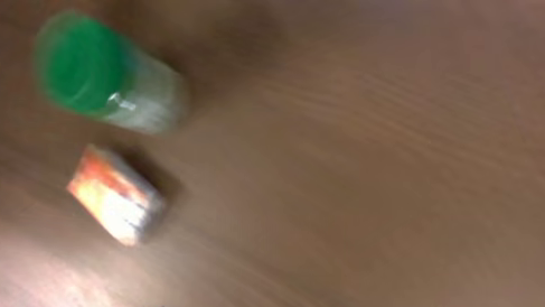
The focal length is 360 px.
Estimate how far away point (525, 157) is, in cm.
22.7
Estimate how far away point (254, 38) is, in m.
0.29
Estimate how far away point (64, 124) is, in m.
0.37
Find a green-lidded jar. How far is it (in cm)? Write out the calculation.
Position in the image: (100, 77)
Edge pixels: (88, 114), (129, 43)
Apparent span = √((129 − 88)² + (114 − 43)²) = 82 px
Real span ≈ 6.1 cm
Distance = focal length × real span ÷ apparent span = 360 × 6.1 ÷ 82 = 26.8 cm
